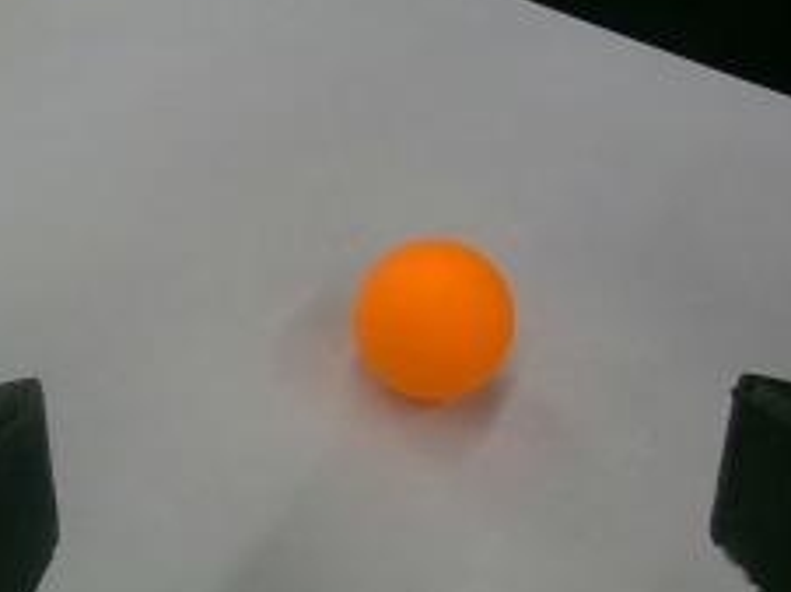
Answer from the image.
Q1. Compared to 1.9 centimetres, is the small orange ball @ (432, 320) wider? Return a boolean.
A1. True

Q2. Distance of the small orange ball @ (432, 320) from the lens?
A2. About 17.4 centimetres

